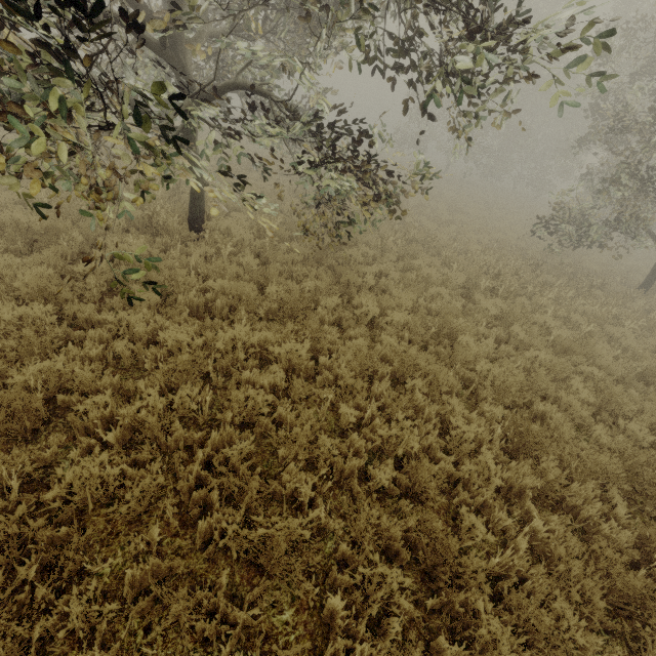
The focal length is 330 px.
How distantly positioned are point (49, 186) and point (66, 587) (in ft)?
11.2

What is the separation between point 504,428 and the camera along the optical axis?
17.2 ft

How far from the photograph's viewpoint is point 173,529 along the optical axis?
327 centimetres

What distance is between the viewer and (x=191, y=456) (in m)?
3.92

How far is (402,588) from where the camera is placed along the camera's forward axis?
10.8 feet

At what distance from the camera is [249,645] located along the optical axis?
8.92 ft

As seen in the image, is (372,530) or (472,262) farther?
(472,262)

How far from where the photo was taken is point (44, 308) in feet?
15.3

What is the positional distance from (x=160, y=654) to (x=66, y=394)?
314 cm

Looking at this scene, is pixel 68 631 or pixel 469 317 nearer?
pixel 68 631

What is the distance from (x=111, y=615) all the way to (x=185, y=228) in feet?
24.2

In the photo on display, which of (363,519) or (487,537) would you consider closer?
(363,519)

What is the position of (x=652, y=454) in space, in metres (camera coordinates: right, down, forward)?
(5.43, 2.12, 5.49)

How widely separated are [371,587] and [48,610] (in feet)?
8.86

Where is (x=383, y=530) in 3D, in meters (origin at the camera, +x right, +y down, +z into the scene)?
(0.58, 2.11, 3.42)

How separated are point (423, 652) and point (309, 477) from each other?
5.90 feet

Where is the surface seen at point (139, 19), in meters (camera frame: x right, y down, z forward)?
(-1.73, -2.83, 3.02)

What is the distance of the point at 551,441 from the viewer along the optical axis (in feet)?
16.8

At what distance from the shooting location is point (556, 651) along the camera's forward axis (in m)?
2.80

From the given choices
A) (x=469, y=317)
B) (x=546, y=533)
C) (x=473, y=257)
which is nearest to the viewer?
(x=546, y=533)

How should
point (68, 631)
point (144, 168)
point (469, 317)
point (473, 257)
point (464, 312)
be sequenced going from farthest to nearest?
point (473, 257) → point (464, 312) → point (469, 317) → point (144, 168) → point (68, 631)

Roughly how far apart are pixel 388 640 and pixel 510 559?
1583 mm

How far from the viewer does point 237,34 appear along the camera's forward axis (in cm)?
759
